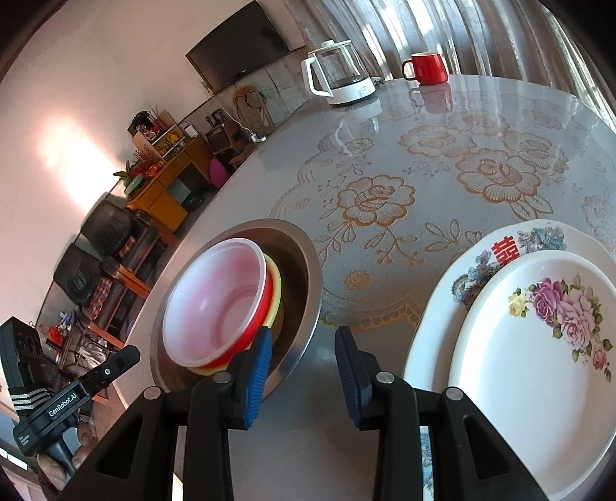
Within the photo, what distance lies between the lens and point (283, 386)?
16.5 centimetres

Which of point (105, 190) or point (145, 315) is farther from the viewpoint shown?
point (105, 190)

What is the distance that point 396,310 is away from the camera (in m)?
0.16

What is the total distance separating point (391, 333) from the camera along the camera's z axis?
15.4 centimetres

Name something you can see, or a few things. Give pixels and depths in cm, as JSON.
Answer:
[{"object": "steel basin", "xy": [304, 278], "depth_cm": 16.1}]

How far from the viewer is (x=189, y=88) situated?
1.83 meters

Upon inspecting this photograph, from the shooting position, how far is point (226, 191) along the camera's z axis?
446mm

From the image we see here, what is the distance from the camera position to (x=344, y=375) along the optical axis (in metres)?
0.09

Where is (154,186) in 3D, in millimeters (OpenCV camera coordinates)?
(-1638, -924, 2164)

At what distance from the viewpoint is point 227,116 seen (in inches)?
80.79

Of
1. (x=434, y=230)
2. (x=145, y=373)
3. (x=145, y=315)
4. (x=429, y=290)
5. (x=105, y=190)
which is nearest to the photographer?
(x=429, y=290)

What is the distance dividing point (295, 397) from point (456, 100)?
547 millimetres

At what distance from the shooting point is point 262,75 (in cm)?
156.6

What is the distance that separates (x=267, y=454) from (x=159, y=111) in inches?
139.56

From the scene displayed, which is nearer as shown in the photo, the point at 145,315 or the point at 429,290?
the point at 429,290

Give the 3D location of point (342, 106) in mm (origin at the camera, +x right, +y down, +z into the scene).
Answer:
(102, -409, 489)

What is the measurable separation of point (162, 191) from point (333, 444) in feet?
9.35

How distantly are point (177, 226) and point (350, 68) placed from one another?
8.565ft
